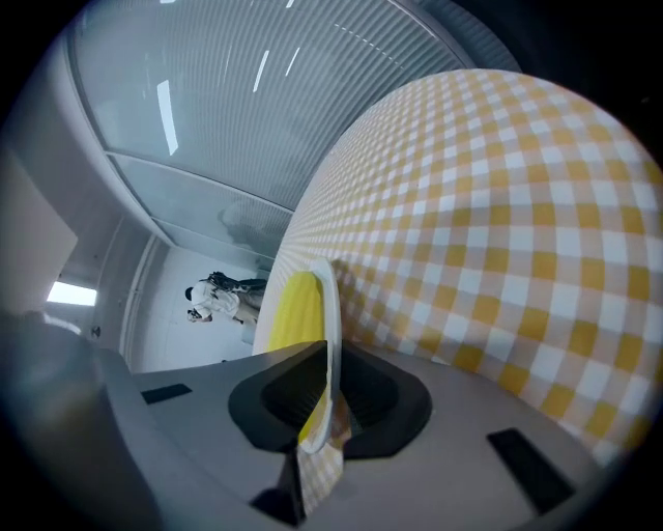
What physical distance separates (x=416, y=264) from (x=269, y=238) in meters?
1.489

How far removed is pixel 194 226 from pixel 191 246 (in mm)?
1000

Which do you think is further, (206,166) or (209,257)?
(209,257)

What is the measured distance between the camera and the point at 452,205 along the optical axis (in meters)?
0.071

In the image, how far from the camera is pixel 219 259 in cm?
242.7

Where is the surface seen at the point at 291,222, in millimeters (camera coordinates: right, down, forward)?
(-192, -195, 713)

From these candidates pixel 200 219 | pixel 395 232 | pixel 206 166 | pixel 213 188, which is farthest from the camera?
pixel 200 219

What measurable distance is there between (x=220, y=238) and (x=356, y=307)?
1981 mm

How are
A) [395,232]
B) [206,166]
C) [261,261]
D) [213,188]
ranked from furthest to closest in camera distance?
[261,261] > [213,188] > [206,166] > [395,232]

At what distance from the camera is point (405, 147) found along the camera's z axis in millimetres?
120

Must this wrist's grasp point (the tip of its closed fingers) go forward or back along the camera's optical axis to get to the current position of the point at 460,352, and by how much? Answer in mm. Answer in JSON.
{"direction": "back", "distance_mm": 57}

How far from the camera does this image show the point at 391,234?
11.1cm

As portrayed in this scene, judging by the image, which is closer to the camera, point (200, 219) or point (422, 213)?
point (422, 213)

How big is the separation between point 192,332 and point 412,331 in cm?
342.2

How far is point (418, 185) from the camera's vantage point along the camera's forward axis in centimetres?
9.8

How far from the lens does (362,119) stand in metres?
0.278

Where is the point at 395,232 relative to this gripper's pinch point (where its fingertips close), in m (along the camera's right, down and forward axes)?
(0.052, -0.075, 0.001)

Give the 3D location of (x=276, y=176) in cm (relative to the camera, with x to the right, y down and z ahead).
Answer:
(-29.4, -45.6, 73.3)

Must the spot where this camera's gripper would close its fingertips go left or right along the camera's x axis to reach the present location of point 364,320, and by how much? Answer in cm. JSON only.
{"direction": "right", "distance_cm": 3.0}

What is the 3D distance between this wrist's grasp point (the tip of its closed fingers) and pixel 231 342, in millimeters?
3219

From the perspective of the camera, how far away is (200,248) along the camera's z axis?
2.031 meters

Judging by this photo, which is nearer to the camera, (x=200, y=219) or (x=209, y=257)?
(x=200, y=219)

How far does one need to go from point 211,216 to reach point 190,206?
0.217m

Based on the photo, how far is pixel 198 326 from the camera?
2159mm

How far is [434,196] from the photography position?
8.3 cm

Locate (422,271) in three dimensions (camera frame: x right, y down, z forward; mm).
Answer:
(50, 4, 80)

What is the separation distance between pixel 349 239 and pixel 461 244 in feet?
0.371
